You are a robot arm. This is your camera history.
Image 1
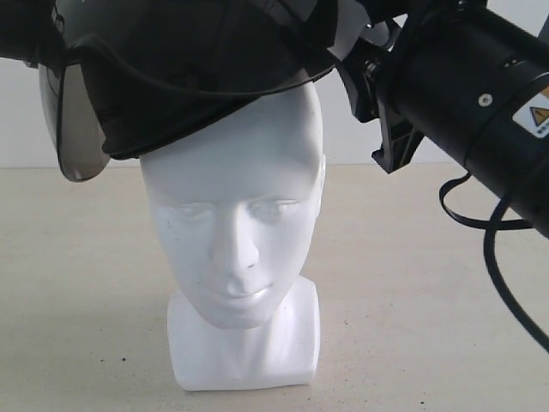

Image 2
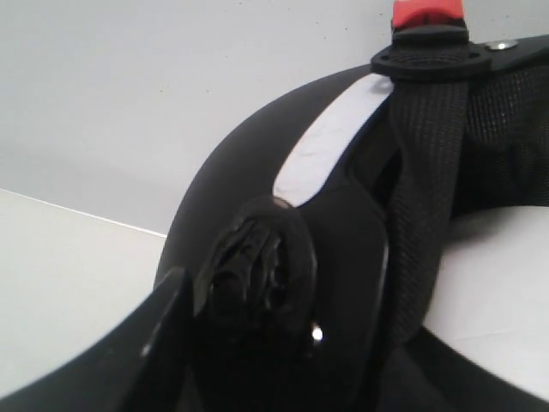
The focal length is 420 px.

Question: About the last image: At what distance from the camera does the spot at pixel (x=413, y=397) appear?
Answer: about 0.068m

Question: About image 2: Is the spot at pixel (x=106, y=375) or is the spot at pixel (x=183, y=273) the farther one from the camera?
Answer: the spot at pixel (x=183, y=273)

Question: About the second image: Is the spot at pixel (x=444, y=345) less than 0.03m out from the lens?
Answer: no

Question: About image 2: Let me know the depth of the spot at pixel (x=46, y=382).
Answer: about 0.066m

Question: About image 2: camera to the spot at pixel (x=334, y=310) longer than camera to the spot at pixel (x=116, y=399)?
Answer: yes

